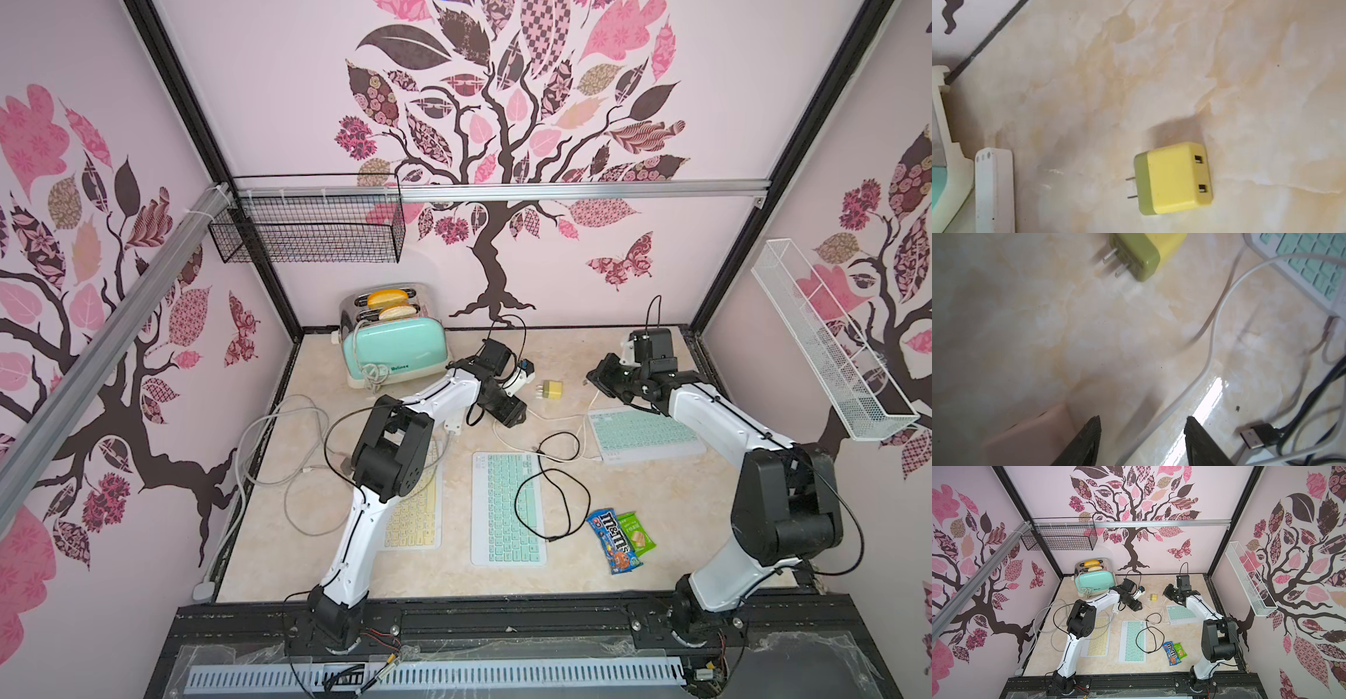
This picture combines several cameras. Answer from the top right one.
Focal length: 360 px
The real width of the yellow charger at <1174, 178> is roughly 0.053 meters.
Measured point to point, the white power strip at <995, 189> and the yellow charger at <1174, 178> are 0.219 meters apart.
